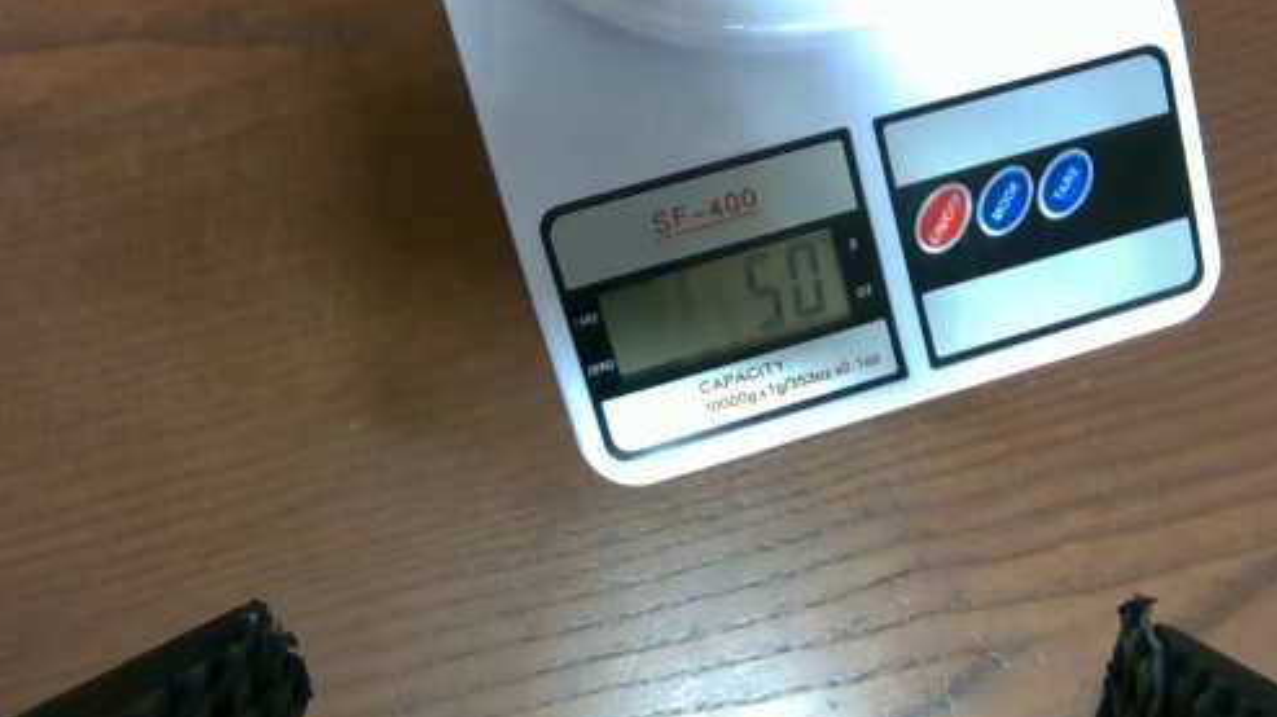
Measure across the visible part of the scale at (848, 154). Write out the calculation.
True size ≈ 14.8 cm
Opposite edges: (503, 204), (1177, 16)
Apparent size = √((1177 - 503)² + (204 - 16)²) = 700 px
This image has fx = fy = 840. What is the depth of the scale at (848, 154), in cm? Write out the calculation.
Depth = focal length × true size / apparent size = 840 × 14.8 / 700 = 17.8 cm
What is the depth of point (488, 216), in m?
0.190
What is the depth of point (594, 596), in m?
0.193
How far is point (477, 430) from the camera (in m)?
0.190
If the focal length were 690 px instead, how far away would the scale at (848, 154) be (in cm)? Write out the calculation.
Depth = focal length × true size / apparent size = 690 × 14.8 / 700 = 14.6 cm
